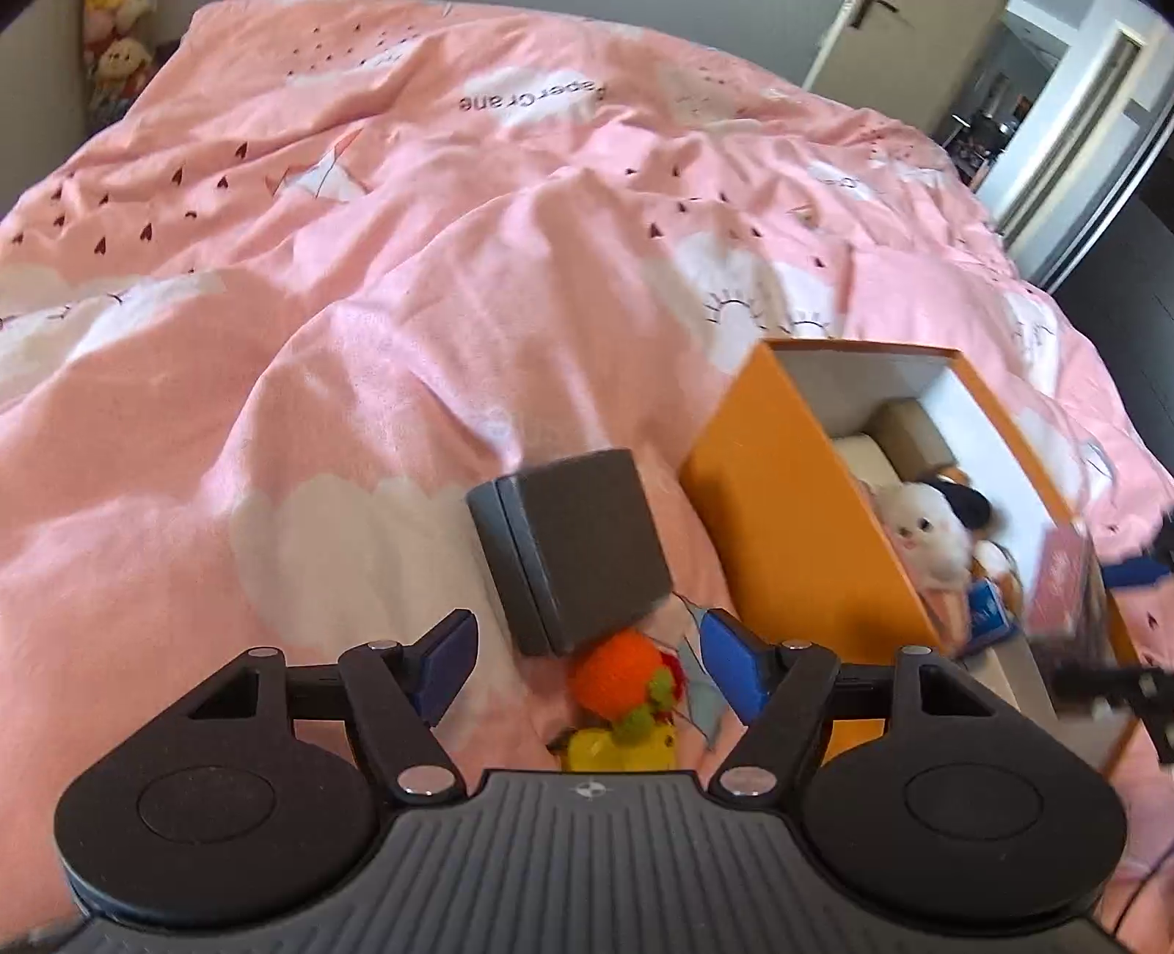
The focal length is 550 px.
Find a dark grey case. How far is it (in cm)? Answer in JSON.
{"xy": [579, 547], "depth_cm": 21.8}
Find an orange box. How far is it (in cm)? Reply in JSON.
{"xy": [785, 505], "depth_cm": 25.3}
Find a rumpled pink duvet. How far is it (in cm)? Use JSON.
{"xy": [330, 330], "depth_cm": 24.4}
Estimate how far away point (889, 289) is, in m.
0.460
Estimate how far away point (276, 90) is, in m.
0.400
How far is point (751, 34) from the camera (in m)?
1.410
